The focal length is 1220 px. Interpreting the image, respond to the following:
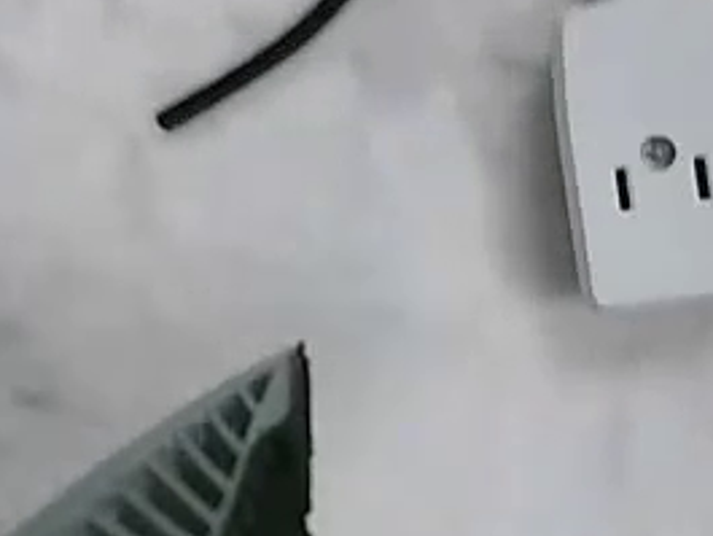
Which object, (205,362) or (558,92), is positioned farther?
(205,362)

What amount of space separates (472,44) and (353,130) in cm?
2.4

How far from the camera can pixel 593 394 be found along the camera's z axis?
0.202 meters

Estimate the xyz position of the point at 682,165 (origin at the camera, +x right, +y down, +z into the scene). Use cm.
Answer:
(4.9, -1.5, 18.4)

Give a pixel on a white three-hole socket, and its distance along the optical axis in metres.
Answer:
[665, 157], 0.185 metres

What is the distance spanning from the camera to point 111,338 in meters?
0.210

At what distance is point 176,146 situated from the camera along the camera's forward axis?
0.664ft

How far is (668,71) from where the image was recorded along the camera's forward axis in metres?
0.183

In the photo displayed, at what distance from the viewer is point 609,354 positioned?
20.0 cm

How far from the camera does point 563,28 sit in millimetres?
186

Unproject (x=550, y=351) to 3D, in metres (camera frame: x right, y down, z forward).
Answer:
(0.031, 0.013, 0.201)

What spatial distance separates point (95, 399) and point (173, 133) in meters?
0.048

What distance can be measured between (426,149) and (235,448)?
9.2 centimetres

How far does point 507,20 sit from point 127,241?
0.240 feet

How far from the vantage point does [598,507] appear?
205mm

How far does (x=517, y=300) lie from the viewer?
0.656 ft

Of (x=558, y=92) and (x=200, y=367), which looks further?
(x=200, y=367)
